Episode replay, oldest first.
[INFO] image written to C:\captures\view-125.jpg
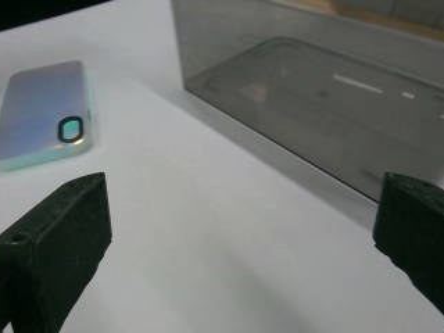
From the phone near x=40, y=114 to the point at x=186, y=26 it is 14 centimetres.
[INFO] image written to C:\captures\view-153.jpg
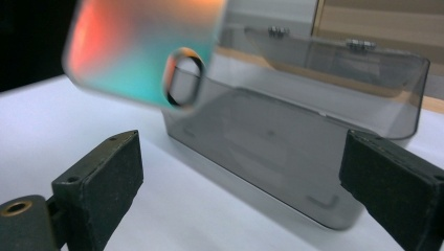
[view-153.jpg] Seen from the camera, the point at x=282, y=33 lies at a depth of 30 centimetres.
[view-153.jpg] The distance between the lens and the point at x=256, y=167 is 20 centimetres.
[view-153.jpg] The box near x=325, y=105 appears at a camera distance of 32 centimetres.
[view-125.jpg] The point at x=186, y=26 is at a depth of 24 centimetres.
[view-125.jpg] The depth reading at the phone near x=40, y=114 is 25 centimetres.
